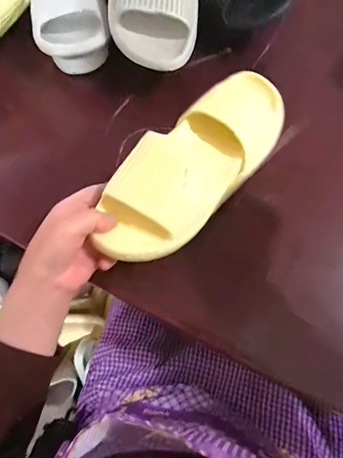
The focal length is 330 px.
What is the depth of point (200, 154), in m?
0.338
